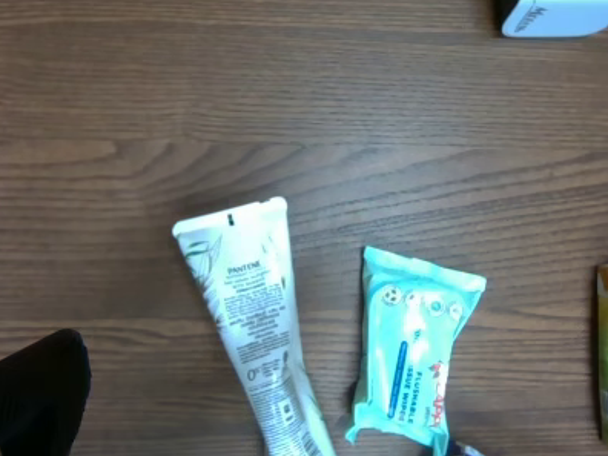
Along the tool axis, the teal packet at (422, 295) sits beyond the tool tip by 20 centimetres.
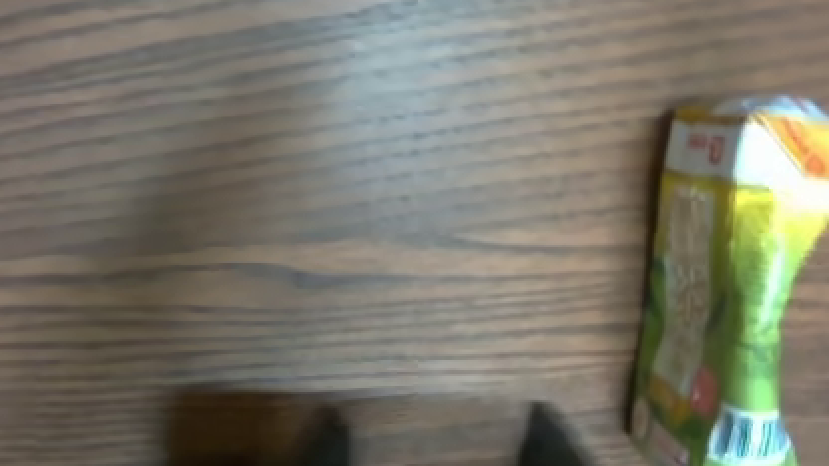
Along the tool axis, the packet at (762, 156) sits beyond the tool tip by 10 centimetres.
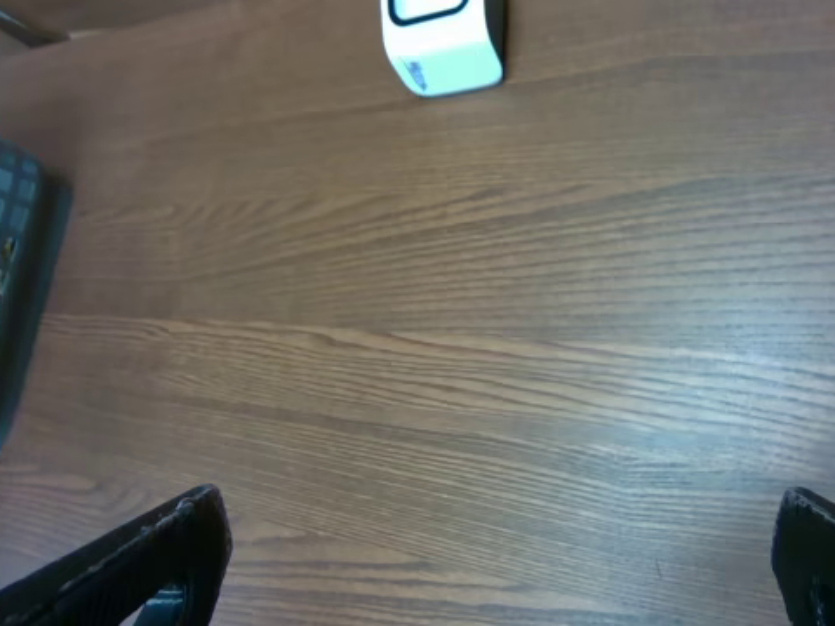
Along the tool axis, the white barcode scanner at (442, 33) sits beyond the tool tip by 41 centimetres.
